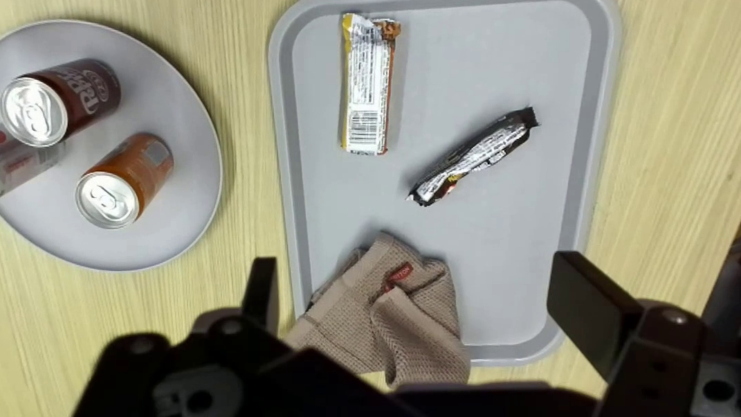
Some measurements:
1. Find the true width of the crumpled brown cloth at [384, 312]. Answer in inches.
6.4 in
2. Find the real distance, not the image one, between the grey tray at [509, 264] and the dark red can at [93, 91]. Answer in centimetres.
44.6 cm
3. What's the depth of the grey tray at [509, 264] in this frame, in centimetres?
54.8 cm
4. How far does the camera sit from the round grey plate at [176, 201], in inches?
21.1 in
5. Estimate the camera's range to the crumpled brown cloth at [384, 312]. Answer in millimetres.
542 mm
